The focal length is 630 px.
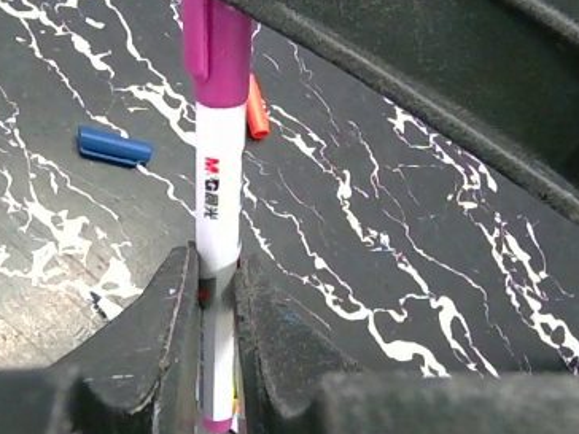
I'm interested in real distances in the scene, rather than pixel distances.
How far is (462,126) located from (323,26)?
1.12 inches

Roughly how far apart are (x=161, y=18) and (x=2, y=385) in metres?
0.390

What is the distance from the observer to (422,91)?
107 millimetres

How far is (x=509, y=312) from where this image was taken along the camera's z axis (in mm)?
431

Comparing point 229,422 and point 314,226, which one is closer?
point 229,422

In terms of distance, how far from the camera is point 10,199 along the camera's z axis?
30.5 centimetres

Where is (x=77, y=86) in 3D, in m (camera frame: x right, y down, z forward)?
(-0.122, -0.075, 0.346)

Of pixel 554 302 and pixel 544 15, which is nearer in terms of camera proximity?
pixel 544 15

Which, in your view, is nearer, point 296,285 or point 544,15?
point 544,15

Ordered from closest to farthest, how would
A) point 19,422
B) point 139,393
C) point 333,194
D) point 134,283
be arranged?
point 19,422
point 139,393
point 134,283
point 333,194

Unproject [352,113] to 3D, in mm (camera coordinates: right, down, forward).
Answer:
(43, -72, 436)

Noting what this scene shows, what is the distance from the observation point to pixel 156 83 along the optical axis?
1.221 feet

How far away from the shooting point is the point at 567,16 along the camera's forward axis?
0.105 metres

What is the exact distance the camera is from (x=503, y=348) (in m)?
0.416

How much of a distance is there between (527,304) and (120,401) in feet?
1.369

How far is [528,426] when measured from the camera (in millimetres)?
35

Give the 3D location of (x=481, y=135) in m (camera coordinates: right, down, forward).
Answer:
(0.032, -0.014, 0.107)

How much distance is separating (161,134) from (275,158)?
7.4cm

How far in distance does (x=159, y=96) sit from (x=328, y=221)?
0.422ft

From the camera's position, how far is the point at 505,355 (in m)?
0.414

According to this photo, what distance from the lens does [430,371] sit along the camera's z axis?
383 millimetres

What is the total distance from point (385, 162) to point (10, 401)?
40.8cm

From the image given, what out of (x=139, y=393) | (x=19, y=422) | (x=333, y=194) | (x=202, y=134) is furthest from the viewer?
(x=333, y=194)
